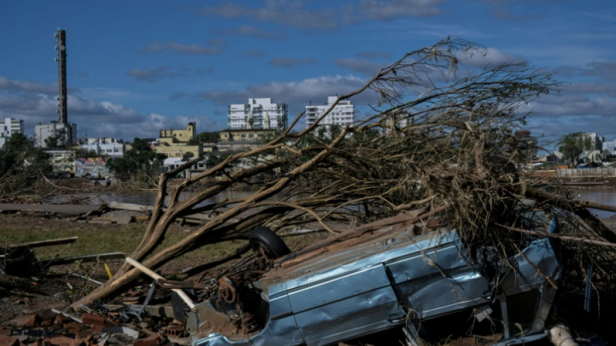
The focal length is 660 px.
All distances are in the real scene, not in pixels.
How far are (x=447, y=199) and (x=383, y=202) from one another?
2708 mm

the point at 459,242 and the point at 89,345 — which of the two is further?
the point at 89,345

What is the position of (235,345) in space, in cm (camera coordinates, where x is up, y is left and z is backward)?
(-157, 66, -605)

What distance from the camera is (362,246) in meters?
6.03

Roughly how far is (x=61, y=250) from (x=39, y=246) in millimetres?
1419

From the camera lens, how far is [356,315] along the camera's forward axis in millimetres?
5410

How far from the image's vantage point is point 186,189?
382 inches

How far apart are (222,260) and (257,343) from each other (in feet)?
9.28

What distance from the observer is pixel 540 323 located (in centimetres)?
530

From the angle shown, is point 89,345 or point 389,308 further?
point 89,345

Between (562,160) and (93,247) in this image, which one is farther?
(93,247)

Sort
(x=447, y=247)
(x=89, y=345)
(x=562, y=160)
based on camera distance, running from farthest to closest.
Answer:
(x=562, y=160)
(x=89, y=345)
(x=447, y=247)

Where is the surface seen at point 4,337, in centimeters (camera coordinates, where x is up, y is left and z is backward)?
(-158, 292, -641)

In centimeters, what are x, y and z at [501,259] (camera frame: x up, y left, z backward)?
(-69, -154, -529)

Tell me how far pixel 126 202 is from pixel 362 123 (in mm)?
13666

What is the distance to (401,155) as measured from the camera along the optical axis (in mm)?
7930

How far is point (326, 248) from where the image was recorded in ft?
21.1

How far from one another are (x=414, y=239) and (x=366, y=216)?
10.0ft

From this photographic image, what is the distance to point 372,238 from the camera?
6.24m

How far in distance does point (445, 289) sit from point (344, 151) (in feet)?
10.2

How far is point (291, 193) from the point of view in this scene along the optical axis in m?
8.76

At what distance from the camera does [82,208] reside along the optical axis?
937 inches

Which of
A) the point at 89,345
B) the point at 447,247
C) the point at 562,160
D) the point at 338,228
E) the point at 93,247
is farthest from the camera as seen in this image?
the point at 93,247
